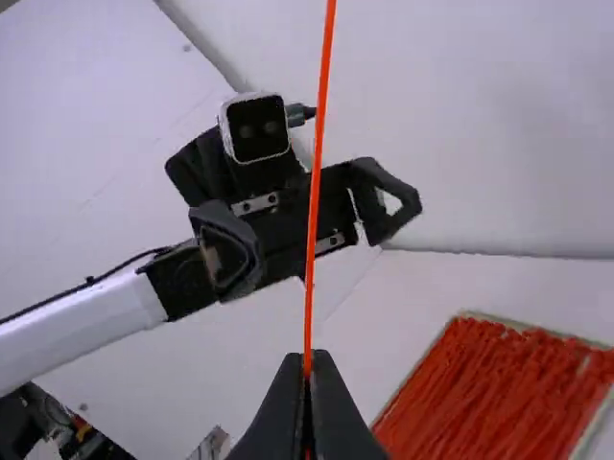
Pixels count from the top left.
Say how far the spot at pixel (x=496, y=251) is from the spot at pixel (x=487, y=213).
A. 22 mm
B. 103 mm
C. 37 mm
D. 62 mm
B
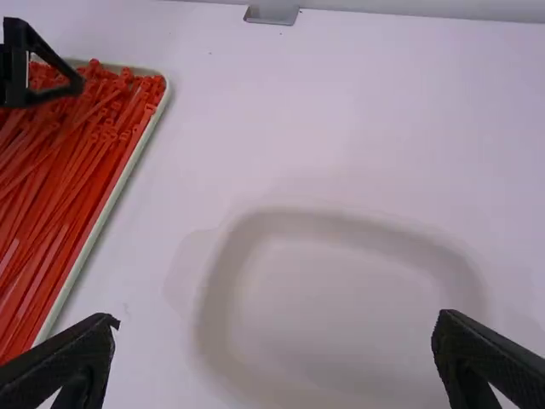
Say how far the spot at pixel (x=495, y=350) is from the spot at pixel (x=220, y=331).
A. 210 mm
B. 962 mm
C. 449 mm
A
